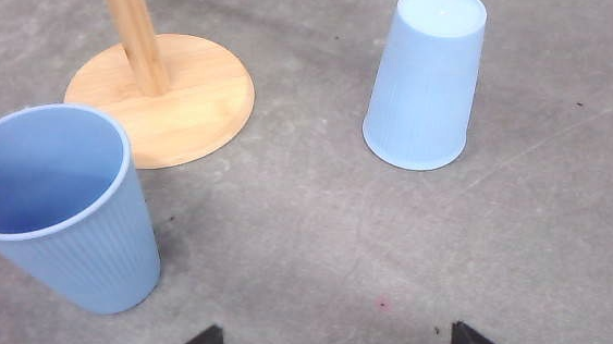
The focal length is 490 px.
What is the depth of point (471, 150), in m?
0.389
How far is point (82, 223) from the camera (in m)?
0.219
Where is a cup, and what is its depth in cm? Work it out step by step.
Location: (72, 197)
Edge pixels: (36, 107), (83, 307)
Size in the image = sqrt((83 - 36)^2 + (307 - 107)^2) = 205 px
True size ≈ 11.3 cm
Depth = focal length * true size / size in the image = 490 * 11.3 / 205 = 27.0 cm
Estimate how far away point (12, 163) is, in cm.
25.5
